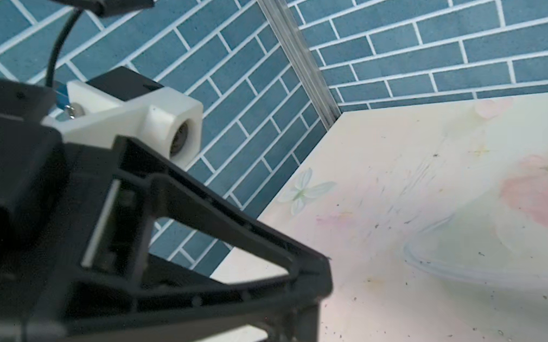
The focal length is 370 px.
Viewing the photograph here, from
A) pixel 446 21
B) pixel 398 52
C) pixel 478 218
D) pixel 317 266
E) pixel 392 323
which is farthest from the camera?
pixel 398 52

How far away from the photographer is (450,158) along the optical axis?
0.48 meters

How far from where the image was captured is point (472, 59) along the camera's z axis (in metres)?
0.52

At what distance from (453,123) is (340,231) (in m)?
0.23

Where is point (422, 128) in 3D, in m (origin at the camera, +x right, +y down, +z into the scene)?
(0.239, -0.063, 0.563)

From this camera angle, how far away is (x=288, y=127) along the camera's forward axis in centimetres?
75.6

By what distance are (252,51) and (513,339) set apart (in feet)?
1.94

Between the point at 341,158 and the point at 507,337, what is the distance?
39.8cm

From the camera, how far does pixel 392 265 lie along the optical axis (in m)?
0.40

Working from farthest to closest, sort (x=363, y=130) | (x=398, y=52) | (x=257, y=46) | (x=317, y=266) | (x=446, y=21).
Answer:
(x=257, y=46) → (x=363, y=130) → (x=398, y=52) → (x=446, y=21) → (x=317, y=266)

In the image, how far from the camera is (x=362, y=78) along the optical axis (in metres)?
0.70

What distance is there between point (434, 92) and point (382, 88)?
10.0cm

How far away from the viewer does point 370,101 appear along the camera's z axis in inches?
28.39

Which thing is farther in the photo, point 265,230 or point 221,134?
point 221,134

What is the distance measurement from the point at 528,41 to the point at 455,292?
1.105 ft

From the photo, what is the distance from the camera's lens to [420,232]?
41.3 cm

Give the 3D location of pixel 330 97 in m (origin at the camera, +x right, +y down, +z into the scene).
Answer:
(0.126, -0.142, 0.784)

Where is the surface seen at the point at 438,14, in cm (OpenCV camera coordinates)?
(23.9, -20.9, 51.9)

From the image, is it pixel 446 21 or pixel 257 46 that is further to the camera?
pixel 257 46

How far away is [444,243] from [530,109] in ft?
0.76

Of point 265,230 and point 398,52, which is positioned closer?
point 265,230

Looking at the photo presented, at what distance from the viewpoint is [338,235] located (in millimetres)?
494

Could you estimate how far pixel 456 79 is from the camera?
0.56 meters
